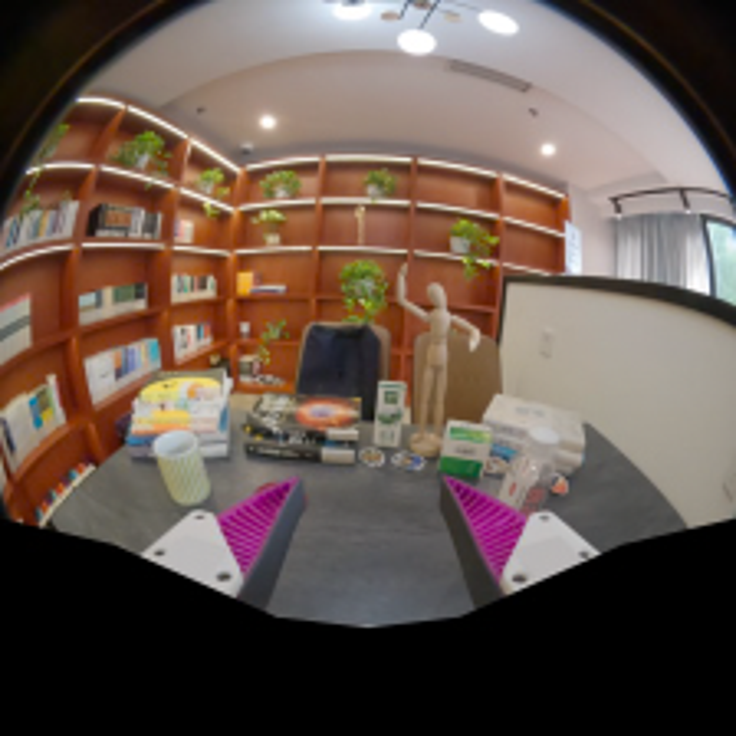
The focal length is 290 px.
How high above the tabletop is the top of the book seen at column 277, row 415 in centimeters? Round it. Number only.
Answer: 5
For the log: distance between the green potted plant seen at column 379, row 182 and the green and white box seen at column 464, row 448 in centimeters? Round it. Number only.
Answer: 228
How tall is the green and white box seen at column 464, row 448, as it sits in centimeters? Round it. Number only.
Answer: 8
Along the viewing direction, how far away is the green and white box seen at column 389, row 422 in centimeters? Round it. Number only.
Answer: 55
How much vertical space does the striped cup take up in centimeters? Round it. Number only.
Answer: 10
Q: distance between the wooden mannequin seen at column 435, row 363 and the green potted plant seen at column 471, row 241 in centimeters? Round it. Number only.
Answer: 199
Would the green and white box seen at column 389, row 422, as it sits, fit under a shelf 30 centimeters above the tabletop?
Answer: Yes.
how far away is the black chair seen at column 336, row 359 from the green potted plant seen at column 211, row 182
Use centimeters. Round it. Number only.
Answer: 191
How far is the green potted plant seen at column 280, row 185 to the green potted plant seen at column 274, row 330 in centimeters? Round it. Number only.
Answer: 131
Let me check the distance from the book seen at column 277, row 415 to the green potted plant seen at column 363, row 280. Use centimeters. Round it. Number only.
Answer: 184
